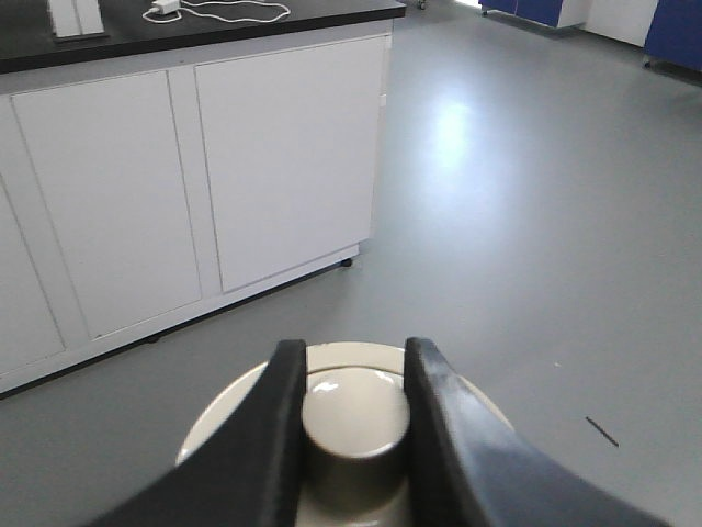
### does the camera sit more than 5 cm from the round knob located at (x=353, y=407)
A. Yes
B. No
A.

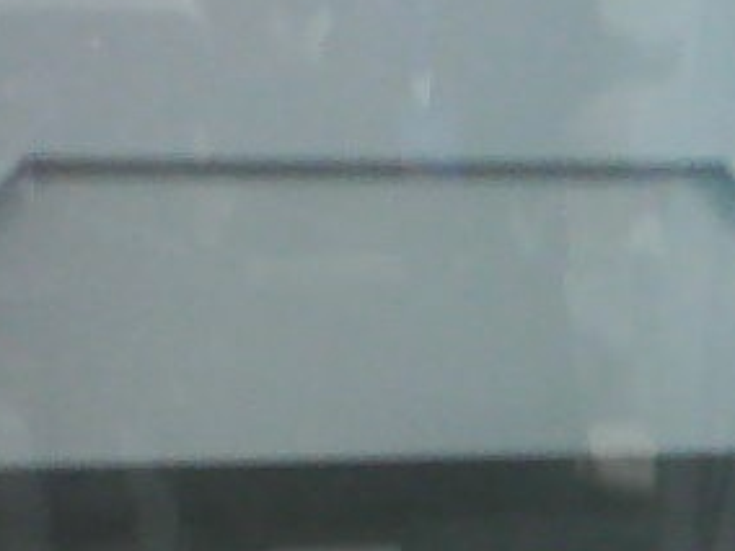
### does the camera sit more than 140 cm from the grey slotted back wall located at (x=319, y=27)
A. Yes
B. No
B.

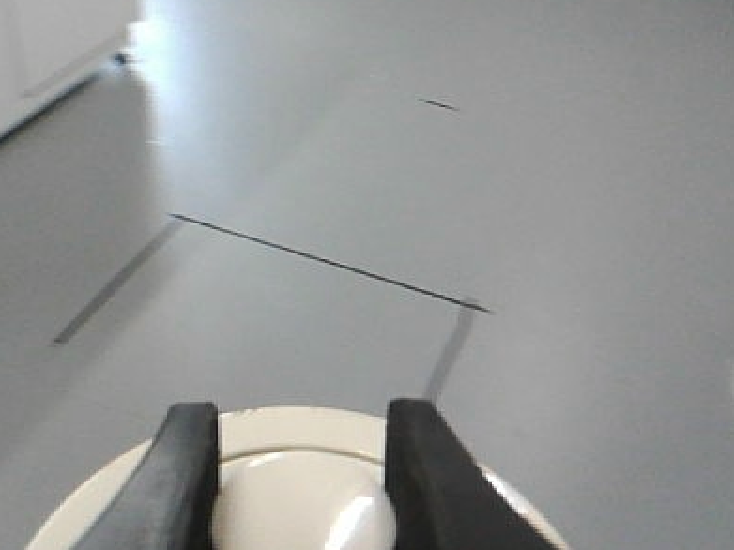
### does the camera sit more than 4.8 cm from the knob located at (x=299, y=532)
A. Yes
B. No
A.

